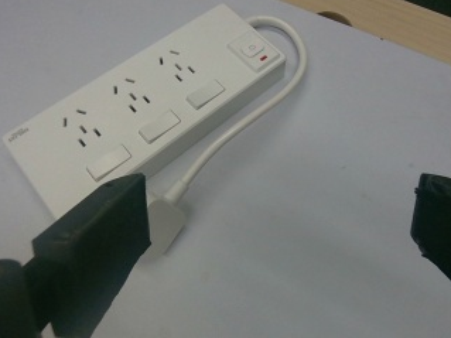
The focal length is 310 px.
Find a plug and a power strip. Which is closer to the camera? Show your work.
Plug: at (167, 219), depth ≈ 20.3 cm
Power strip: at (132, 120), depth ≈ 23.1 cm
Depths: 20.3 < 23.1
Closer to the camera: plug
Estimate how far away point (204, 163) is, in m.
0.215
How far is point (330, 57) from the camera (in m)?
0.291
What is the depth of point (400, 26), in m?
0.341
